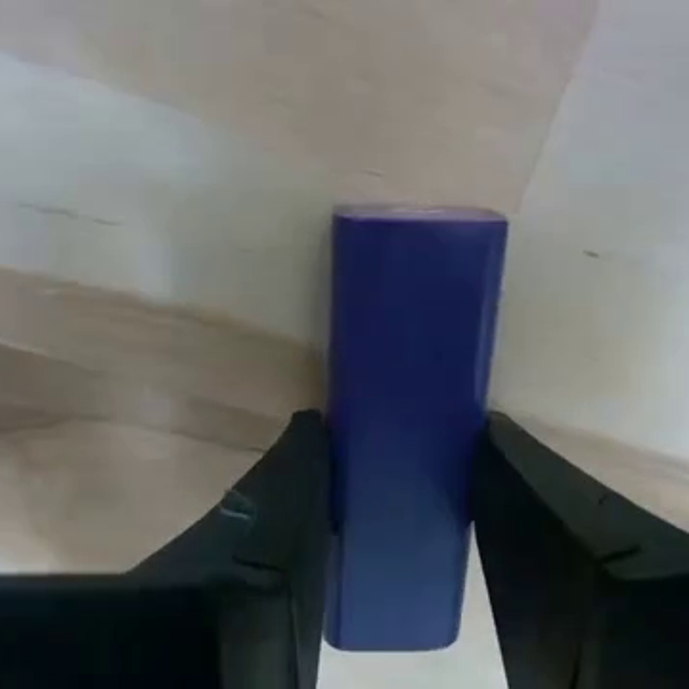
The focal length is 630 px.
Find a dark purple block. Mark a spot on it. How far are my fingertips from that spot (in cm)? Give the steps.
Where the fingertips would meet: pixel (411, 447), depth ≈ 10.9 cm
Dark purple block: pixel (416, 255), depth ≈ 8.6 cm
Forward = object depth - fingertip depth = 8.6 - 10.9 = -2.3 cm
Right of the fingertips ≈ -0.1 cm
Down from the fingertips ≈ -3.0 cm
Distance = √(forward² + right² + down²) = √((-2.3)² + (-0.1)² + (-3.0)²) = 3.8 cm
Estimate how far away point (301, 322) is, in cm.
9.7
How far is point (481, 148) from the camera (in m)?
0.090
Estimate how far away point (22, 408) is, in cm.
9.8
